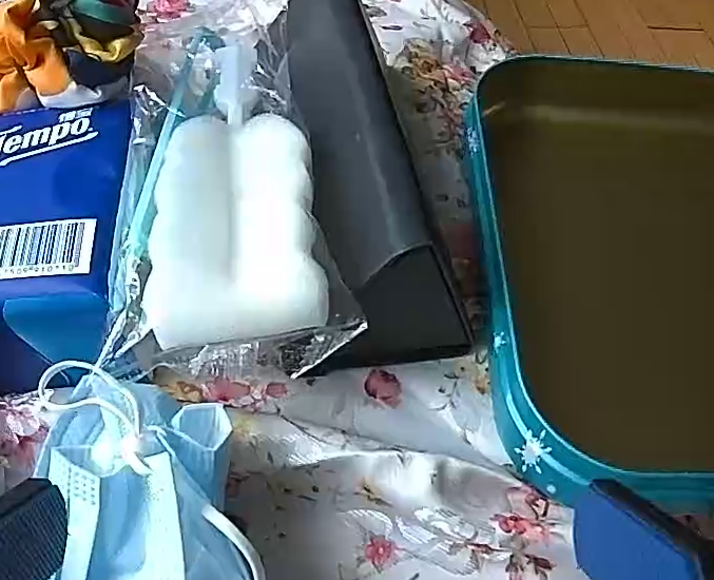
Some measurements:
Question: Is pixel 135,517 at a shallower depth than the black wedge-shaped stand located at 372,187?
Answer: Yes

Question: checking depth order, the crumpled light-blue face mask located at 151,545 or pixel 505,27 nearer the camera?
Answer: The crumpled light-blue face mask located at 151,545

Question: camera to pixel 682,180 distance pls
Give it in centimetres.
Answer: 32.2 centimetres

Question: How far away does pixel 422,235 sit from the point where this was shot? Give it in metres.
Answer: 0.219 metres

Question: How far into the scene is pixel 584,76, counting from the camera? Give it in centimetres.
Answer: 33.3 centimetres

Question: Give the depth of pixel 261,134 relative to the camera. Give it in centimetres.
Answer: 25.5 centimetres

